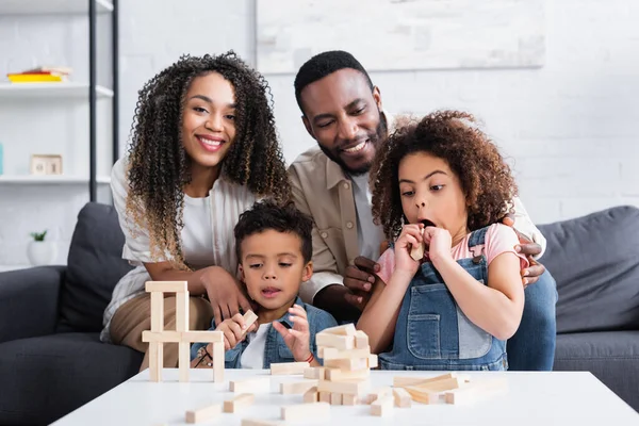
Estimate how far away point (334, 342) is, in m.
1.070
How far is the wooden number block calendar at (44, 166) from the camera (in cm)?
353.7
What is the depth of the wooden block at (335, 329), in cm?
109.9
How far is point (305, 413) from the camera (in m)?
0.971
